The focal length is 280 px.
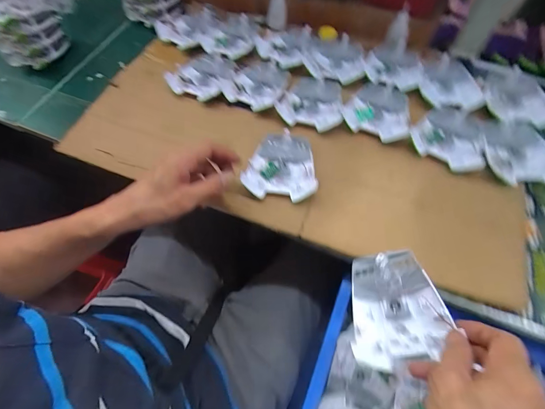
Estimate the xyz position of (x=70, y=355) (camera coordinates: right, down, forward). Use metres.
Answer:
(-0.188, 0.140, 0.270)

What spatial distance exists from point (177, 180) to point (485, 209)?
0.394 metres

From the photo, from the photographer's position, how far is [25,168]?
618mm

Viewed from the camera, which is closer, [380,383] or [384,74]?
[380,383]

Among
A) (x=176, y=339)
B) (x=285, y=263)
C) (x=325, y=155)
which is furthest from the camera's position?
(x=285, y=263)

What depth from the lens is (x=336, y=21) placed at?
0.567 meters

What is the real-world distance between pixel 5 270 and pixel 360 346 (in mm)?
397

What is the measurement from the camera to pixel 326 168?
420 millimetres

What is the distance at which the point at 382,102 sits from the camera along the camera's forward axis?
46.1 cm

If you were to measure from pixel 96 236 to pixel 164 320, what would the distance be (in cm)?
15.2

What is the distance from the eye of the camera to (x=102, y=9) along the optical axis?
2.037ft

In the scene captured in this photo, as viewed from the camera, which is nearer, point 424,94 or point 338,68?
point 424,94

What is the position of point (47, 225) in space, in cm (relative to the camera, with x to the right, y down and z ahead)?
(-25.3, 2.3, 32.4)

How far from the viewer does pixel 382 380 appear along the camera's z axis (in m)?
0.392

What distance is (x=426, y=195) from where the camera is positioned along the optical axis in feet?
1.269

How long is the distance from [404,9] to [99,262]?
3.172 ft

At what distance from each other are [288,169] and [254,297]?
0.232 m

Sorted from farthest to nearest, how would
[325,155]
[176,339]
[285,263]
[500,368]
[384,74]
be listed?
[285,263] → [384,74] → [325,155] → [176,339] → [500,368]

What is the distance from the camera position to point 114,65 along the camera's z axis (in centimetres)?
53.5

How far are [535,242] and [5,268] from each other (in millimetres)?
632

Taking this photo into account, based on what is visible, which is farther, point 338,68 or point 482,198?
point 338,68

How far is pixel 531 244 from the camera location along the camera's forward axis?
1.168 feet

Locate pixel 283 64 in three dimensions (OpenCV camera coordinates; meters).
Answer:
(0.019, -0.242, 0.486)
